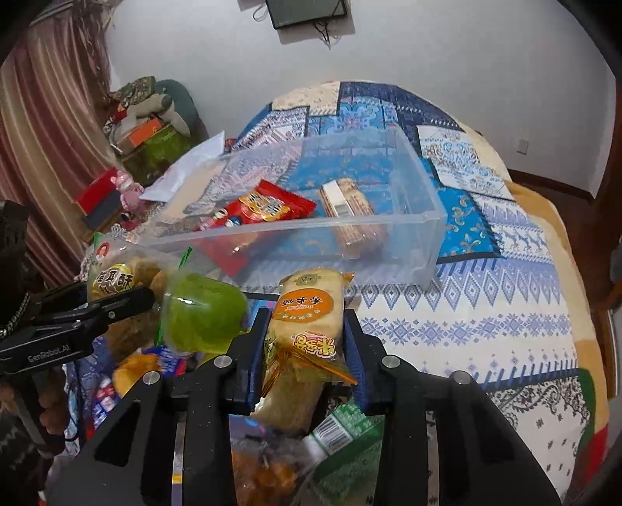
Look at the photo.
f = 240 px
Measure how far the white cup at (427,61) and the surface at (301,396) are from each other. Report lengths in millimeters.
not in view
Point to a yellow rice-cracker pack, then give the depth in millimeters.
(307,327), 100mm
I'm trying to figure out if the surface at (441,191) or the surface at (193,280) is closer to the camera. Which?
the surface at (193,280)
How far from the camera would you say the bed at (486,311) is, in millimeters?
about 144mm
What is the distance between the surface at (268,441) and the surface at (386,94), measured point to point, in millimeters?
about 639mm
